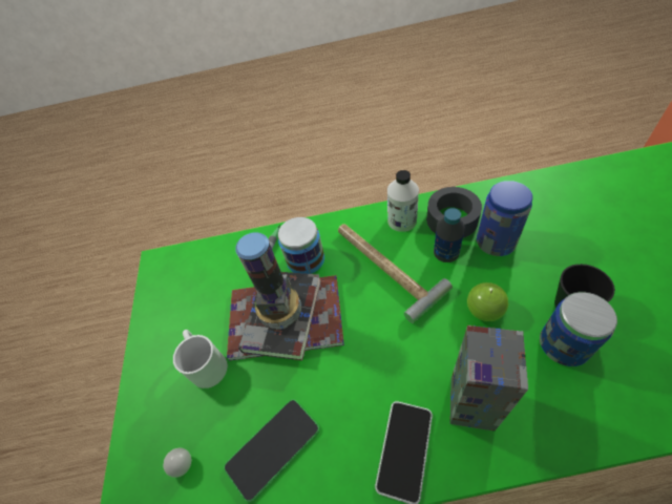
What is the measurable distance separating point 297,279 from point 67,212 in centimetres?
209.2

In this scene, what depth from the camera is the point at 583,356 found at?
2.156ft

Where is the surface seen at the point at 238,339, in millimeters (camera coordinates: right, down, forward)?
(-190, 172, 791)

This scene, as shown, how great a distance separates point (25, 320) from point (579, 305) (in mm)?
2232

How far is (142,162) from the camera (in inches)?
98.79

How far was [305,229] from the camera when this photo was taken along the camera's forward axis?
823mm

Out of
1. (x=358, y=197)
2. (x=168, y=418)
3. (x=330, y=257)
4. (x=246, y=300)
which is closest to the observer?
(x=168, y=418)

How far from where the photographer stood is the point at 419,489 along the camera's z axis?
610 mm

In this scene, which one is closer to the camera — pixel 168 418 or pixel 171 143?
pixel 168 418

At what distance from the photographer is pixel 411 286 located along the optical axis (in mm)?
804

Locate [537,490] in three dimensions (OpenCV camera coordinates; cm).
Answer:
(62.8, 74.5, 126.2)

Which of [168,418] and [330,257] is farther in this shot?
[330,257]

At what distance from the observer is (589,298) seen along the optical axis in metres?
0.642

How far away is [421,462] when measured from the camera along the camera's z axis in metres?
0.631

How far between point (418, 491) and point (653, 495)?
1100mm

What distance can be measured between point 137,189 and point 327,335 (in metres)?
2.023

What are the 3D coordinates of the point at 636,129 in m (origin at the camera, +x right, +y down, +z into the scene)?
(1.609, -0.654, 2.162)

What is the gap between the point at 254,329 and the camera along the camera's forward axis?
2.545 ft

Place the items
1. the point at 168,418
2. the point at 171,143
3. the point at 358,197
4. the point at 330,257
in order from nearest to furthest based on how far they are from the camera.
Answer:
the point at 168,418 < the point at 330,257 < the point at 358,197 < the point at 171,143

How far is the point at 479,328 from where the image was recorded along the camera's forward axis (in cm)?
54.0

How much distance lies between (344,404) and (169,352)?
36.9 cm

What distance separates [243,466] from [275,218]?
5.017ft

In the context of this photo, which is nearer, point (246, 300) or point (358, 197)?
point (246, 300)
